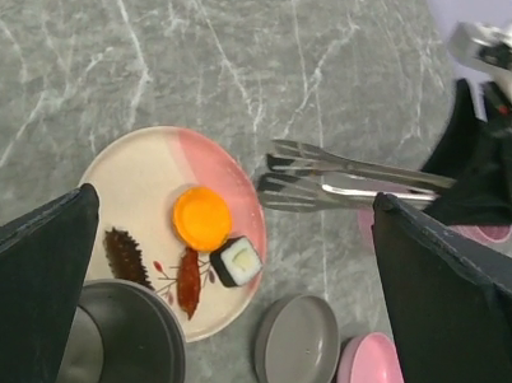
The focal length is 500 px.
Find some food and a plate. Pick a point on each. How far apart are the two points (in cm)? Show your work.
Food: at (236, 262), depth ~ 49.1 cm
Plate: at (143, 171), depth ~ 48.8 cm
Difference in the image plane ~ 12.8 cm
Depth difference = 49.1 - 48.8 = 0.3 cm
Total distance = sqrt(difference in the image plane**2 + depth difference**2) = sqrt(12.8**2 + 0.3**2) = 12.8 cm
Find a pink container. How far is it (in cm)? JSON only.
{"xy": [369, 374], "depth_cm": 57.6}
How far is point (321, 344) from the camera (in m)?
0.55
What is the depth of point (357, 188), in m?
0.44
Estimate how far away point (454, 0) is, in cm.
96.8
